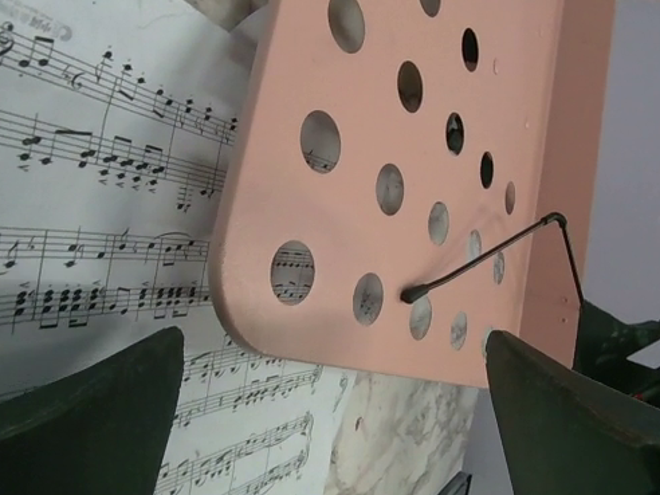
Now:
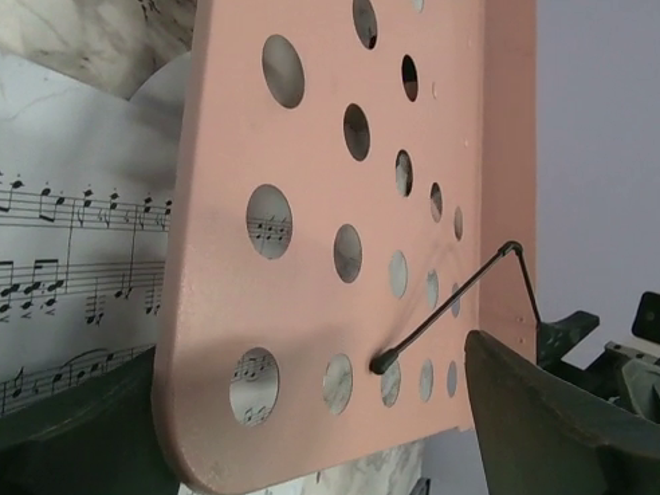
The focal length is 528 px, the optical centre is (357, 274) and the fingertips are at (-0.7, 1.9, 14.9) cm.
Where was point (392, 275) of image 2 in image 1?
[432, 222]
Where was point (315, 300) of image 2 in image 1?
[354, 220]
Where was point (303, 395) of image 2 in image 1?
[334, 294]
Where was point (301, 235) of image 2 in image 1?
[346, 161]
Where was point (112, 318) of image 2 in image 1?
[195, 211]
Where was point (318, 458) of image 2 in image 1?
[342, 355]
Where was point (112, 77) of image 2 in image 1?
[216, 14]
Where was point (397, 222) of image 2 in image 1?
[443, 175]
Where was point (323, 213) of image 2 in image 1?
[370, 149]
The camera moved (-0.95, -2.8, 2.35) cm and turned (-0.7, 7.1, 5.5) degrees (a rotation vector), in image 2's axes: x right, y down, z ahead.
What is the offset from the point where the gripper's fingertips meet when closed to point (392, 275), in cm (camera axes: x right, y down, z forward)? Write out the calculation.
Match in image 1: (432, 222)
Lens distortion: small
With the camera's turn undone = (432, 222) rotated by (0.7, -7.1, -5.5) degrees = (361, 212)
Shift in y = 212 - 275 = -63 px
Pixels from centre = 212 - 274 = -62 px
Depth = (focal length × move down - pixels from centre × move ahead) / shift = (528 × (-2.8) - (-62) × 2.35) / (-63) = (-1478.4 - (-145.7)) / (-63) = -1332.7 / (-63) = 21.2 cm
Right of the camera = (x - centre x) × depth / focal length = (392 - 357) × 21.2 / 528 = 1.4 cm
Down from the camera = (y - centre y) × depth / focal length = (275 - 274) × 21.2 / 528 = 0.0 cm
Offset = (right, down, depth) - fingertips = (1.4, 0.0, 21.2) - (-0.7, 1.9, 14.9) = (2.1, -1.9, 6.3) cm
If I closed now, would that point be between the fingertips? no
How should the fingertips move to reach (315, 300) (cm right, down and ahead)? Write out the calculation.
Match in image 1: (354, 220)
Lens distortion: small
With the camera's turn undone = (354, 220) rotated by (0.7, -7.1, -5.5) degrees = (283, 217)
Shift in y = 217 - 300 = -83 px
Pixels from centre = 217 - 274 = -57 px
Depth = (focal length × move down - pixels from centre × move ahead) / shift = (528 × (-2.8) - (-57) × 2.35) / (-83) = (-1478.4 - (-133.95)) / (-83) = -1344.45 / (-83) = 16.2 cm
Right of the camera = (x - centre x) × depth / focal length = (315 - 357) × 16.2 / 528 = -1.3 cm
Down from the camera = (y - centre y) × depth / focal length = (300 - 274) × 16.2 / 528 = 0.8 cm
Offset = (right, down, depth) - fingertips = (-1.3, 0.8, 16.2) - (-0.7, 1.9, 14.9) = (-0.6, -1.1, 1.3) cm
If I closed now, would that point be between the fingertips? no
